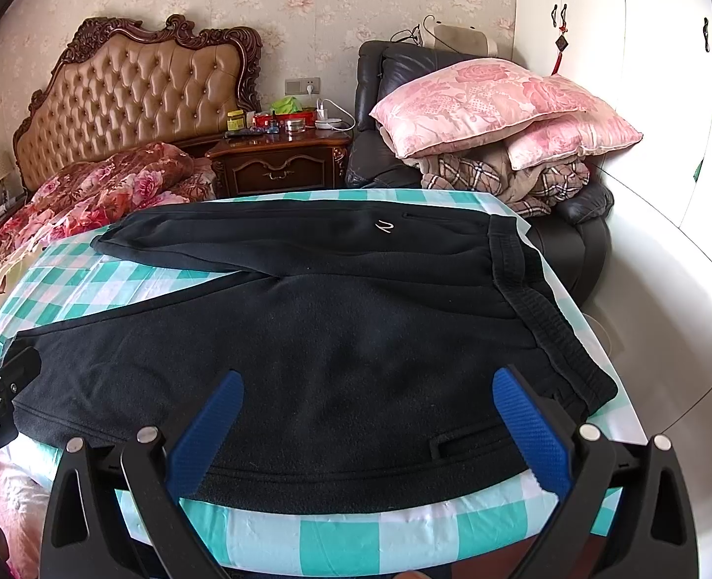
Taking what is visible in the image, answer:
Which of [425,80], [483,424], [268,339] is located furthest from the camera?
[425,80]

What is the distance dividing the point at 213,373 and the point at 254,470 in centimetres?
11.1

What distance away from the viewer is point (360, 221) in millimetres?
479

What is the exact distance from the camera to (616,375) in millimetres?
247

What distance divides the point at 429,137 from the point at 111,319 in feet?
2.56

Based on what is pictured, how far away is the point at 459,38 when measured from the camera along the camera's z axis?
0.97m

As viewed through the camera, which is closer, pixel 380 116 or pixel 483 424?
pixel 483 424

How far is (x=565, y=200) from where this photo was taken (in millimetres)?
825

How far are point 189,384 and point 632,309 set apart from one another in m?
1.25

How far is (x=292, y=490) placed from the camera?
19.5cm

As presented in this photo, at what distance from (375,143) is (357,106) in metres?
0.38

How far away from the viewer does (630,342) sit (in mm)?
759

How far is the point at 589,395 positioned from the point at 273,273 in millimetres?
377

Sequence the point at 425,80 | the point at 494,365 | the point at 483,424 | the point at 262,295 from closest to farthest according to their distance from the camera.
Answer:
the point at 483,424, the point at 494,365, the point at 262,295, the point at 425,80

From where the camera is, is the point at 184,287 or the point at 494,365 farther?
the point at 184,287

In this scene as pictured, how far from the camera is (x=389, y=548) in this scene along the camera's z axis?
0.540 feet

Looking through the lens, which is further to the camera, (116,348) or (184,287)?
(184,287)

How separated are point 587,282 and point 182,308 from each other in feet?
3.89

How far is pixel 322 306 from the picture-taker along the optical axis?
330mm

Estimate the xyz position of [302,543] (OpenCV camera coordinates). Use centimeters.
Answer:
(-4.3, 19.0, 16.8)

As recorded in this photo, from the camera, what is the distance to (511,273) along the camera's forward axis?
34.7 centimetres

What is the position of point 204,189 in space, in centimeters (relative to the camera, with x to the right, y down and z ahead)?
(-63.9, -41.6, 112.8)

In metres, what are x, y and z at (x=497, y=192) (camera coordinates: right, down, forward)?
(0.408, -0.280, 0.789)
